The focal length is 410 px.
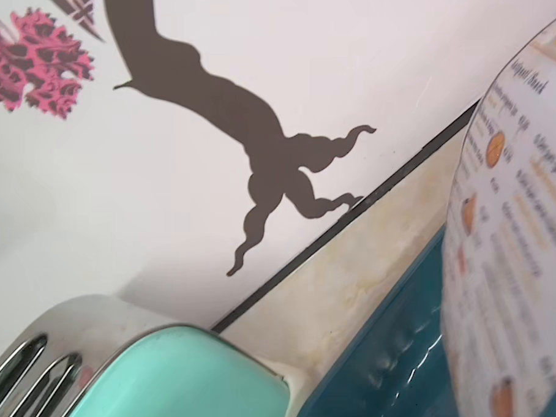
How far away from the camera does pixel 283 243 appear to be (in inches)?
21.08

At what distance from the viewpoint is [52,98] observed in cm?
40.3

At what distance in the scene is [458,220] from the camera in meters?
0.174

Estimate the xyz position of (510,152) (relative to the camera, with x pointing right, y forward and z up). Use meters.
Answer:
(0.088, 0.144, 0.020)

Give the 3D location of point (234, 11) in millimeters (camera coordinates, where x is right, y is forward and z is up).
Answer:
(-36, 407, 171)

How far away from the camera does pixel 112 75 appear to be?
0.406 m

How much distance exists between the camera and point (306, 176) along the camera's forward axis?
502mm

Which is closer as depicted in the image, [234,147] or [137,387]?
[137,387]

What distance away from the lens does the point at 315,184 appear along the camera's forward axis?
51.1cm

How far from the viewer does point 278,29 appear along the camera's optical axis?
42.3 centimetres

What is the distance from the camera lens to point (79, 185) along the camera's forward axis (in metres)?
0.442

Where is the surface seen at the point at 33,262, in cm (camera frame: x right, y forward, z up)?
(-23.9, 46.4, -5.3)

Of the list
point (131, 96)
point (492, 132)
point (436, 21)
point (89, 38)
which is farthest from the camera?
point (436, 21)

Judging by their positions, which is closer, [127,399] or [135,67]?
[127,399]

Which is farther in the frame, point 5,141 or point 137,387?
point 5,141

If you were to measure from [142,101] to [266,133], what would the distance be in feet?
0.401

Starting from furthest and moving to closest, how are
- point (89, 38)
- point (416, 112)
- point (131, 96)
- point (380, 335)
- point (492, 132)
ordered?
point (416, 112)
point (131, 96)
point (89, 38)
point (380, 335)
point (492, 132)

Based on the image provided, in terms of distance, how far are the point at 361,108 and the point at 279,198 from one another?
14.0 centimetres

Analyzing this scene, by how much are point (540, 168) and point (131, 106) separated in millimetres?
377

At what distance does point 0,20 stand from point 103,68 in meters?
0.072

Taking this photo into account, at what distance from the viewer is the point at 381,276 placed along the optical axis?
0.422 meters

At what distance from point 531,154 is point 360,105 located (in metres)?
0.362

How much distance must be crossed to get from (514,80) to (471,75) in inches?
15.32
